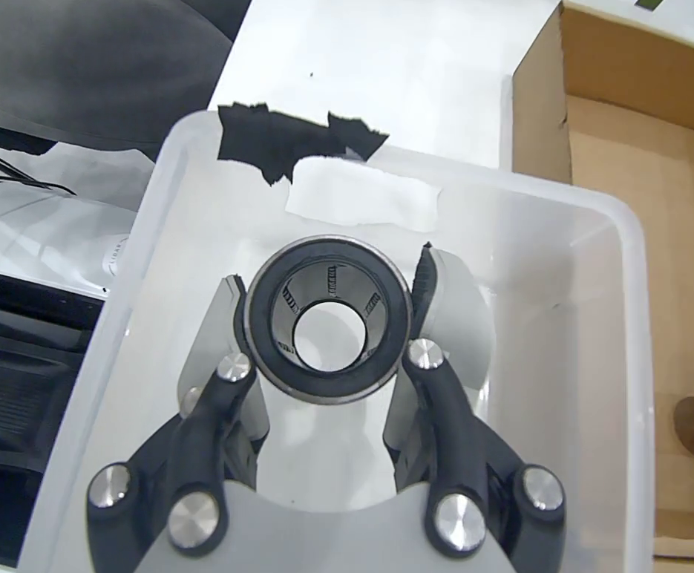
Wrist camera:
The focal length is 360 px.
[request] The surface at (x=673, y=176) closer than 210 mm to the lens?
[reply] No
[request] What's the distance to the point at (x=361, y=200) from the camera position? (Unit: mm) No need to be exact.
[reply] The point at (x=361, y=200) lies at roughly 173 mm from the camera.
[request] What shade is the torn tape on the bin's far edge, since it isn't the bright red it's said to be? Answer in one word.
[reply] Black
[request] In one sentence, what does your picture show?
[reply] It shows a gripper with a hollow ring-shaped part between its fingers, over a translucent plastic bin beside a cardboard box.
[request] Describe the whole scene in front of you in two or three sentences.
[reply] My gripper's two fingers are around a round, hollow part with a dark rim, above a translucent plastic bin. The bin has torn black tape and a white patch near its far edge. A cardboard box is on the right, and dark and silvery items are on the left.
